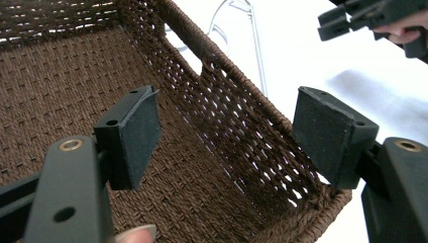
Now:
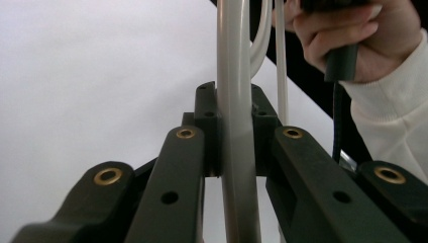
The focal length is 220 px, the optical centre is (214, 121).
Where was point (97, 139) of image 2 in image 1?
[240, 70]
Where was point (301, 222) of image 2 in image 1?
on the gripper
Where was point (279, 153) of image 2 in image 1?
on the gripper
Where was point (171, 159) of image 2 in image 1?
on the gripper
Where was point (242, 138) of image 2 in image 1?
moved
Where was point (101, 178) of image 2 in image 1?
on the gripper
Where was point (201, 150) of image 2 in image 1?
on the gripper
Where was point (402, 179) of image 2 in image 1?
on the gripper
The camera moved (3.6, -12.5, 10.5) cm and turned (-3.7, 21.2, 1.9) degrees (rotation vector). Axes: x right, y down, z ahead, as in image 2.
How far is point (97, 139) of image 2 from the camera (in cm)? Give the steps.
In image 1: (240, 70)
Lens distortion: small
With the camera's turn undone = (240, 70) rotated by (3.7, -21.2, -1.9) degrees = (155, 54)
Shift in y = 54 - 139 = -85 px
Pixels from centre = 54 - 121 = -67 px
Depth = (focal length * move down - pixels from centre * move ahead) / shift = (220 * (-12.5) - (-67) * 10.5) / (-85) = (-2750 - (-703.5)) / (-85) = -2046.5 / (-85) = 24.1 cm
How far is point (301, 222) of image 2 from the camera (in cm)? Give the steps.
In image 1: it moves with the camera, so can't triangulate
Depth: about 6.1 cm
